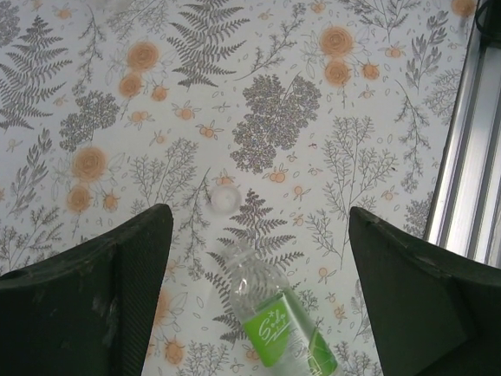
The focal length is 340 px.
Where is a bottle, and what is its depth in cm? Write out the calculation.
Position in the image: (290, 346)
Opposite edges: (247, 335), (300, 303)
Span in the image = sqrt((300 - 247)^2 + (335 - 303)^2) = 62 px
Physical span ≈ 5.3 cm
Distance from the camera = focal length * physical span / span in the image = 340 * 5.3 / 62 = 29.1 cm
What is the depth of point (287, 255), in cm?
35.8
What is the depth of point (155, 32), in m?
0.428
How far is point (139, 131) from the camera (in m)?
0.400
